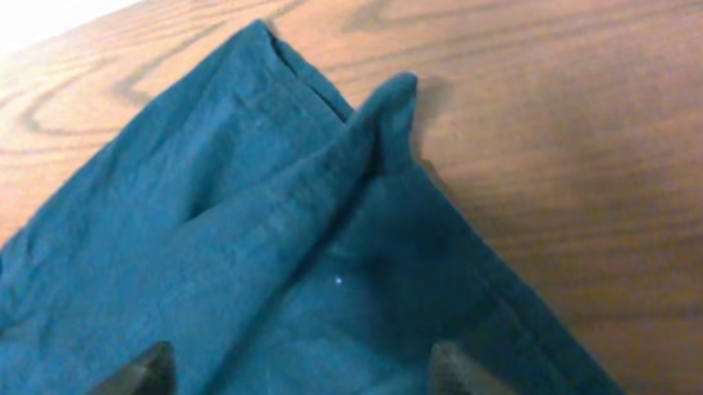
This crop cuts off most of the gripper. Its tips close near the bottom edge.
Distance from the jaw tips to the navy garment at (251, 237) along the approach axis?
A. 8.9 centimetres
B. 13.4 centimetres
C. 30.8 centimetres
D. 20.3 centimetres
B
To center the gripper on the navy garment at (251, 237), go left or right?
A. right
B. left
B
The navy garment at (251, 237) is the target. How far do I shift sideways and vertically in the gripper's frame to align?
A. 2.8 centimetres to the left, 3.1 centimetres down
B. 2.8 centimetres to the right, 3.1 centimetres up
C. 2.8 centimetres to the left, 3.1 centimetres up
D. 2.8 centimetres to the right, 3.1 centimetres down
A
